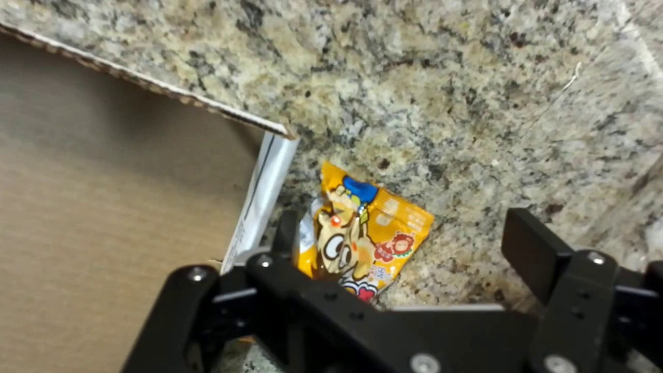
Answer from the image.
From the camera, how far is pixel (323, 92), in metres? The camera is 0.195 metres from pixel (323, 92).
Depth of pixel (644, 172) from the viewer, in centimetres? Estimated at 15.0 centimetres.
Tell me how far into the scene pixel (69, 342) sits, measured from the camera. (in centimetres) Pixel (69, 342) sits about 20.6 centimetres away.
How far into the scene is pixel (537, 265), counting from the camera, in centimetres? 13.5 centimetres.
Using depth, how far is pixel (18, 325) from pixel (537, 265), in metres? Roughly 0.248 metres.
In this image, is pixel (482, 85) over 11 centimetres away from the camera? yes
